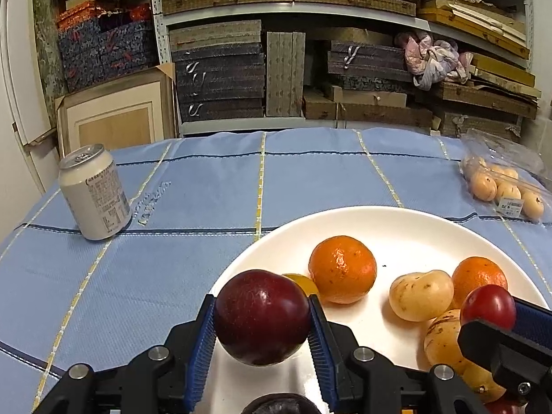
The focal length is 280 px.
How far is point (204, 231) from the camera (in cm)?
26.2
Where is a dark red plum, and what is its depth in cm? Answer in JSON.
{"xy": [263, 317], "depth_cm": 9.3}
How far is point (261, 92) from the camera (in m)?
1.079
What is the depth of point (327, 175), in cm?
33.3
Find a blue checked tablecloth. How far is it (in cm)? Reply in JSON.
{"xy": [181, 214], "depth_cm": 28.6}
